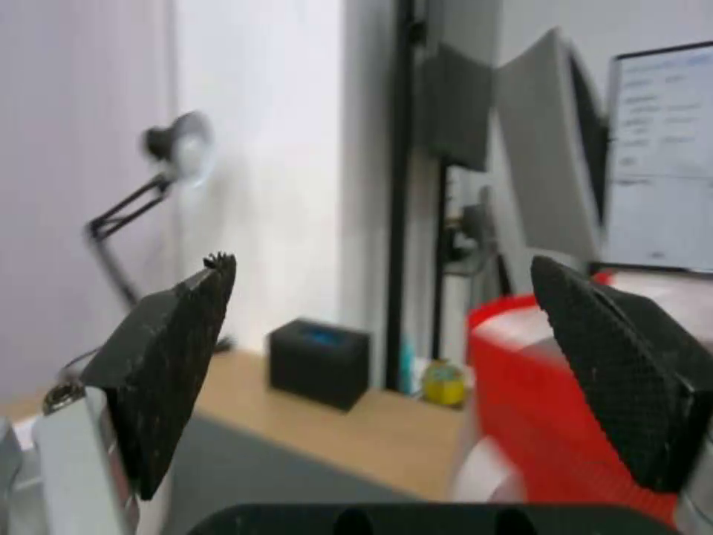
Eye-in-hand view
the bag at (x=535, y=401) distance from viewpoint (cm) = 14.7
nearer the camera, pixel (x=394, y=475) or pixel (x=443, y=198) = pixel (x=394, y=475)
depth at pixel (x=457, y=328) (cm) = 183.3
pixel (x=578, y=39) distance from lens (cm) = 236.8
pixel (x=102, y=212) minus pixel (x=636, y=326) depth (cm) = 106.6
estimated depth of pixel (x=67, y=156) (cm) = 110.3
